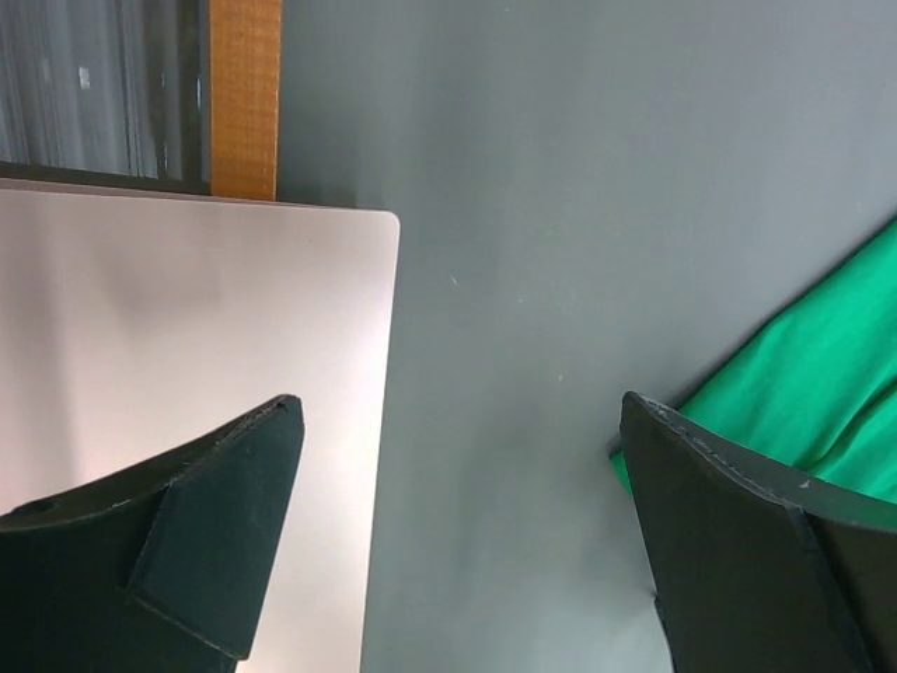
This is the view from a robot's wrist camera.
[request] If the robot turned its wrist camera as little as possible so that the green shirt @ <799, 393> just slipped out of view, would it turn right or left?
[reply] left
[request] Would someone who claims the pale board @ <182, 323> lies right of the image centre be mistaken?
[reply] yes
